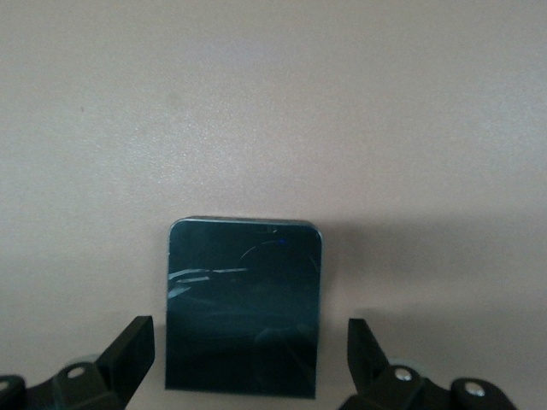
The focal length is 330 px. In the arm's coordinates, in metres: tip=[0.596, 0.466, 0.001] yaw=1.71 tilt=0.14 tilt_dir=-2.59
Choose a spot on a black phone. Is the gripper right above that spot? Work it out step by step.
Black phone: at (243, 290)
Where the gripper would land: (253, 326)
Offset right in the picture ~ -0.004 m
Offset up in the picture ~ 0.020 m
Picture right, in the arm's axes = (cos(yaw), sin(yaw)) = (cos(1.71), sin(1.71)) = (-0.139, 0.990)
Picture up, in the arm's axes = (-sin(yaw), cos(yaw)) = (-0.990, -0.139)
Move = offset right * picture right + offset up * picture up = -0.004 * (-0.139, 0.990) + 0.020 * (-0.990, -0.139) = (-0.019, -0.007) m
New position = tip + move = (0.596, 0.466) + (-0.019, -0.007) = (0.577, 0.459) m
Length of the move = sqrt((-0.019)**2 + (-0.007)**2) = 0.02025 m
Lined up (within 0.02 m)? 0.02025 >= 0.02, so no
